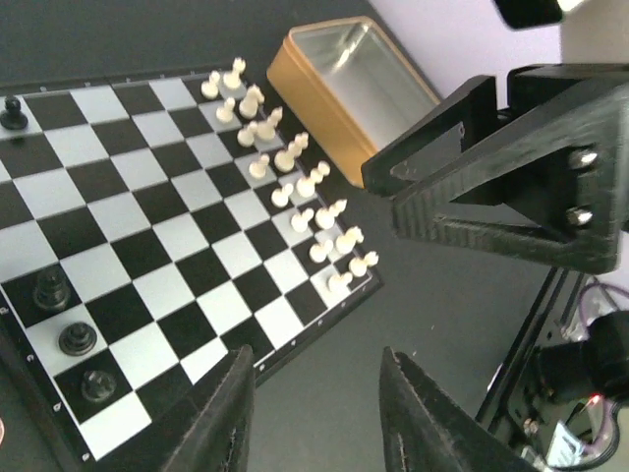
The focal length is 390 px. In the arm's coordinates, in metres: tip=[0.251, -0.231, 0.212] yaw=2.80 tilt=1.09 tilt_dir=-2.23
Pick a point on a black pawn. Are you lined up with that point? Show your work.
Black pawn: pixel (14, 120)
Spot straight below the gripper: (163, 432)
Gap right in the image ≈ -0.139 m
Gap up in the image ≈ 0.180 m
Image right, in the arm's axes = (cos(yaw), sin(yaw)) = (cos(2.80), sin(2.80)) = (-0.942, 0.335)
Image up, in the arm's axes = (-sin(yaw), cos(yaw)) = (-0.335, -0.942)
Move = gap right · image right + gap up · image up = -0.139 · (-0.942, 0.335) + 0.180 · (-0.335, -0.942) = (0.071, -0.216) m
Target = tip + move = (0.251, -0.231) + (0.071, -0.216) = (0.322, -0.447) m
Length of the move = √(0.071² + (-0.216)²) = 0.227 m
Lined up (within 0.02 m)? 0.227 ≥ 0.02, so no
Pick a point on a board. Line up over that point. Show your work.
Board: pixel (130, 191)
Spot straight below the gripper: (163, 432)
Gap right in the image ≈ -0.058 m
Gap up in the image ≈ 0.158 m
Image right, in the arm's axes = (cos(yaw), sin(yaw)) = (cos(2.80), sin(2.80)) = (-0.942, 0.335)
Image up, in the arm's axes = (-sin(yaw), cos(yaw)) = (-0.335, -0.942)
Move = gap right · image right + gap up · image up = -0.058 · (-0.942, 0.335) + 0.158 · (-0.335, -0.942) = (0.002, -0.168) m
Target = tip + move = (0.251, -0.231) + (0.002, -0.168) = (0.253, -0.399) m
Length of the move = √(0.002² + (-0.168)²) = 0.168 m
Lined up before the move (within 0.02 m)? 0.168 ≥ 0.02, so no
